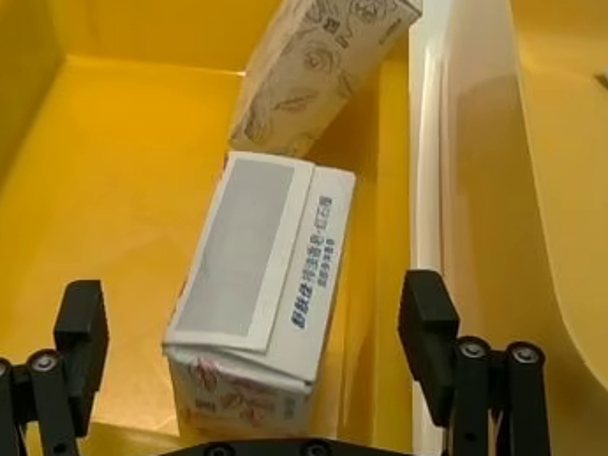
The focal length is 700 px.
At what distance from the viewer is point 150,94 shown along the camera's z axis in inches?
13.00

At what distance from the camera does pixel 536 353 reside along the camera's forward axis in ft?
0.499

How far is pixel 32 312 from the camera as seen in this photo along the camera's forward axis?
0.256m

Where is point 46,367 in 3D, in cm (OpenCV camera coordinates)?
(-5.7, 3.1, 14.8)

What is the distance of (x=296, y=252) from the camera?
0.156 m

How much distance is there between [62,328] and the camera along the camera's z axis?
15.8cm

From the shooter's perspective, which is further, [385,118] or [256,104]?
[256,104]

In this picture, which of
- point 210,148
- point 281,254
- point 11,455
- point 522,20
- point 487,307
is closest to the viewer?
point 11,455

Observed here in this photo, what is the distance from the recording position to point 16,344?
248mm

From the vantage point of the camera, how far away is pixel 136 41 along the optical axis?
0.331m

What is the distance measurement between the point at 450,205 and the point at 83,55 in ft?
0.649

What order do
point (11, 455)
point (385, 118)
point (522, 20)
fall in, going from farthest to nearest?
point (522, 20) > point (385, 118) > point (11, 455)

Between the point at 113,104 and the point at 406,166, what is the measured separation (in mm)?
162

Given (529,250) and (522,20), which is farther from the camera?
(522,20)

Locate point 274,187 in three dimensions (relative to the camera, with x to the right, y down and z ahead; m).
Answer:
(-0.008, -0.010, 0.167)

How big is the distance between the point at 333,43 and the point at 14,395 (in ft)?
0.547

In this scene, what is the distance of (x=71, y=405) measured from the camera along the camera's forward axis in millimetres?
145

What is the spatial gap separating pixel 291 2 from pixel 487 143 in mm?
113

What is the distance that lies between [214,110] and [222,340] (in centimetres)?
20.3

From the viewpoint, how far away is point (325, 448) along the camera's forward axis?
0.402 ft

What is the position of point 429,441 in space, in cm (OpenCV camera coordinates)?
(4.1, 7.2, 23.9)

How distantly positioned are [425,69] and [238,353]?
26.7 centimetres

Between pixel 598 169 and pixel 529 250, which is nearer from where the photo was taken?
pixel 529 250
